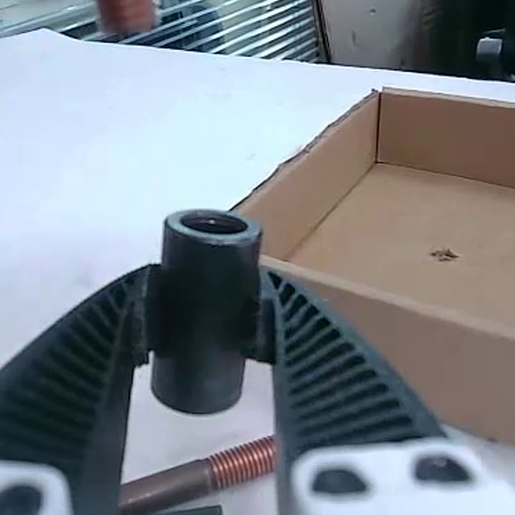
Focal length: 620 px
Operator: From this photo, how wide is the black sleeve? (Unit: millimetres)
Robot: 24
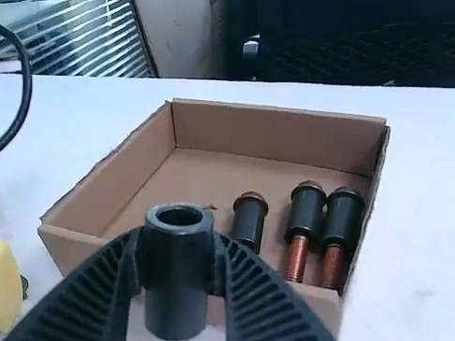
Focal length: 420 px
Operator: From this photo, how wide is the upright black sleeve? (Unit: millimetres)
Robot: 20
